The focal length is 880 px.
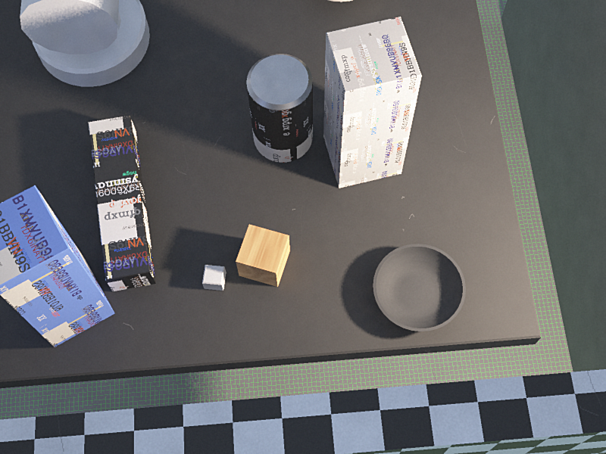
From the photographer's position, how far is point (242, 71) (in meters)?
1.024

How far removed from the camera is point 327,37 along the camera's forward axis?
2.640 ft

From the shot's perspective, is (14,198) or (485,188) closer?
(14,198)

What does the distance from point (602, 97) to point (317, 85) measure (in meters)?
0.549

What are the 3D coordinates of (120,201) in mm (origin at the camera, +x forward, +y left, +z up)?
(920, 191, 27)

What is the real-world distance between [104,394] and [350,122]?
3.085 ft

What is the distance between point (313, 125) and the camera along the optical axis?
0.995m

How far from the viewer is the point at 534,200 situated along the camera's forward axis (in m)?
1.723

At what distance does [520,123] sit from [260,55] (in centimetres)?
90.2

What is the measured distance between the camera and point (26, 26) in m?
0.924

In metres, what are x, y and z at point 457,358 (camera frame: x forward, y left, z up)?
(1.602, -0.280, -0.239)

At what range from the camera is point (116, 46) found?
99.8 cm

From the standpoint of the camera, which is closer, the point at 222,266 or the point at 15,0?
the point at 222,266

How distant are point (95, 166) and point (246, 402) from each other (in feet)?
2.269

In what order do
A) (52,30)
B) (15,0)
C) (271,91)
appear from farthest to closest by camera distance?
(15,0)
(52,30)
(271,91)

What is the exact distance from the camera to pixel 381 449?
28.0cm

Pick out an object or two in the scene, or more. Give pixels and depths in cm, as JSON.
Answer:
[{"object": "can", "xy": [281, 107], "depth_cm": 86.7}, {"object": "box", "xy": [369, 100], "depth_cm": 80.5}, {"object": "cube", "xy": [263, 255], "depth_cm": 88.9}]

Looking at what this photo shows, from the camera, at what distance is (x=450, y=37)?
1.040 m
